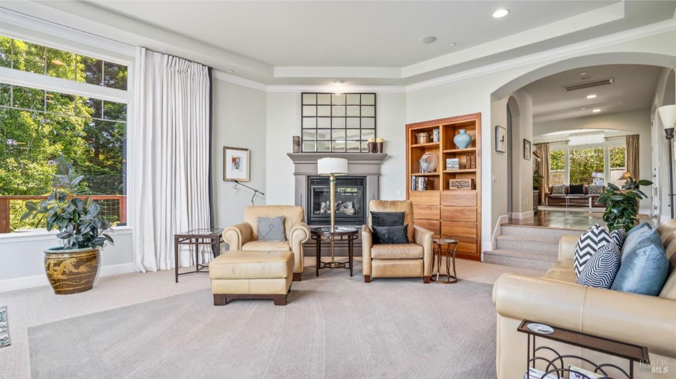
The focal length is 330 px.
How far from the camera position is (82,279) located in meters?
3.54

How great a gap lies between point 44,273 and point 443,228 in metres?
5.38

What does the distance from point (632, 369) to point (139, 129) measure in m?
5.07

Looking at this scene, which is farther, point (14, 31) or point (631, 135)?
point (631, 135)

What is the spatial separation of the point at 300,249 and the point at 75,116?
10.7ft

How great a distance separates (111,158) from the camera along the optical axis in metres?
4.38

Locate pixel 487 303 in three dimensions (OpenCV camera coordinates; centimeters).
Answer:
(142, 108, 314)

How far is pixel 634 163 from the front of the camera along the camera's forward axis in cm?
1128

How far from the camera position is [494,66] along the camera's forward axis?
4.94 metres

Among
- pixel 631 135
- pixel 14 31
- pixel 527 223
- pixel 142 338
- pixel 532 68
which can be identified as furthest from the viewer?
pixel 631 135

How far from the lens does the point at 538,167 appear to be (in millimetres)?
13352

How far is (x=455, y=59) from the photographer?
16.1ft

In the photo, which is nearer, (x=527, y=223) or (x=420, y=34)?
(x=420, y=34)

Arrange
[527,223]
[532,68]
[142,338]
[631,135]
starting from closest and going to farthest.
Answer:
1. [142,338]
2. [532,68]
3. [527,223]
4. [631,135]

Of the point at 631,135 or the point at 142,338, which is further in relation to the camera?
the point at 631,135

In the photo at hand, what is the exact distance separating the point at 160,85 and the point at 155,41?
0.59m

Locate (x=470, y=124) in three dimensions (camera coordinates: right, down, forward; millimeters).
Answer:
(2171, -1065, 5402)

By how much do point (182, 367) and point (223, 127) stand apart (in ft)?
13.4

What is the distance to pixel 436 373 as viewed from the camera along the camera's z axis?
194 cm

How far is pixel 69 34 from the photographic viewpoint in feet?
12.9

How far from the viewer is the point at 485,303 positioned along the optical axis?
3.12 m

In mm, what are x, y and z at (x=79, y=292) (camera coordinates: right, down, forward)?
(-2752, 1102, 3518)

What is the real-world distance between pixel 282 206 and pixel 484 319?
2875mm
